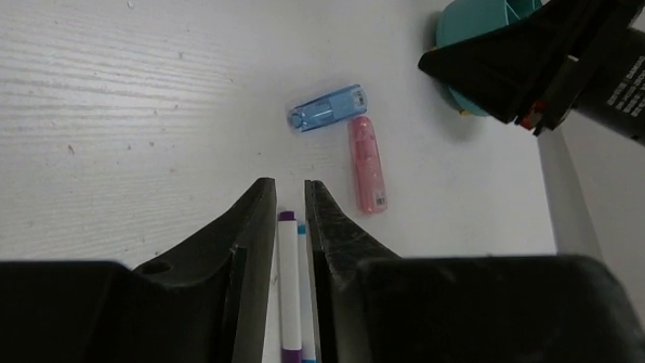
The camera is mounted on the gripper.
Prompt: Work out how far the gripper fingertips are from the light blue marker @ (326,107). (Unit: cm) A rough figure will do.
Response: about 20 cm

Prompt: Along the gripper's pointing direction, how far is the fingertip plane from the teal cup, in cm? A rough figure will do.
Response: about 29 cm

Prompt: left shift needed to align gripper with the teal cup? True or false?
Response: false

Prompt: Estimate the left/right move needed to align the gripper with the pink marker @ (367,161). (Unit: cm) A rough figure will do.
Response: 6 cm to the right

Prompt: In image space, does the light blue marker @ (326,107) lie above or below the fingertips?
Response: above

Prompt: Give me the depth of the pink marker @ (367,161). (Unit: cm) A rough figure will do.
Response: about 37 cm

